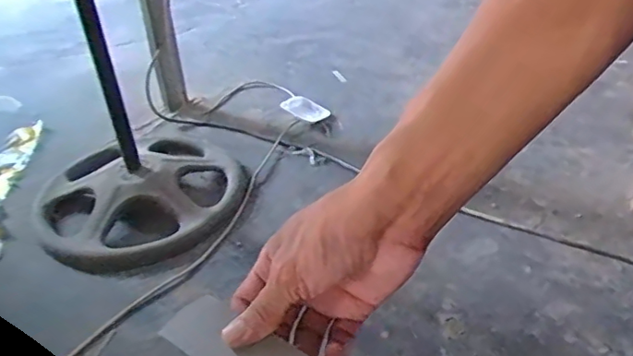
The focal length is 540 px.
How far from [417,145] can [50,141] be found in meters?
1.517

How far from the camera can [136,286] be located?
1070mm

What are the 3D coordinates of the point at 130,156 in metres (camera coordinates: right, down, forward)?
(-0.454, -0.053, 1.330)

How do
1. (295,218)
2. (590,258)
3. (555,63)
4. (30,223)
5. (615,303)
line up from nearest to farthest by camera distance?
1. (555,63)
2. (295,218)
3. (615,303)
4. (590,258)
5. (30,223)

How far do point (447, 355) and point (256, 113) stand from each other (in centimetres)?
95.5

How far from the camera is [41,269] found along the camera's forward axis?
43.47 inches

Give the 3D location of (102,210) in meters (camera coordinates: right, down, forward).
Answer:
(-0.465, 0.071, 1.186)

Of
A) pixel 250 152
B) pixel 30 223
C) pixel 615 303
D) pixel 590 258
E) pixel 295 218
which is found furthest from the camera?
pixel 250 152

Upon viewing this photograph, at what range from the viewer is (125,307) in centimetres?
102.3

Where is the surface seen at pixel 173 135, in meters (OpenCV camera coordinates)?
(-0.406, -0.121, 1.538)

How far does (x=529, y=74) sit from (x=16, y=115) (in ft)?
5.947

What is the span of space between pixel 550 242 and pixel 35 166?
49.71 inches

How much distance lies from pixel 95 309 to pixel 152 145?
546 millimetres

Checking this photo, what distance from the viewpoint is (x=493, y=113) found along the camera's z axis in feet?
0.973

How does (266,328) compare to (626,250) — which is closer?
(266,328)

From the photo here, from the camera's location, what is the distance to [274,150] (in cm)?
144.5

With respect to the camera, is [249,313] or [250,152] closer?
[249,313]

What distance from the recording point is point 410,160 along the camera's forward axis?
300 millimetres

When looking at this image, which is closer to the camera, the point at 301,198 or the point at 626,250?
the point at 626,250

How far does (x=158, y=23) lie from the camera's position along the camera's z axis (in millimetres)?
1501

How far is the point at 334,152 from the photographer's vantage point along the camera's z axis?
1488mm

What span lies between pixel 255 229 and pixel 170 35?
0.705m

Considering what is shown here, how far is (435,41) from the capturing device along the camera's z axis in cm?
203.8
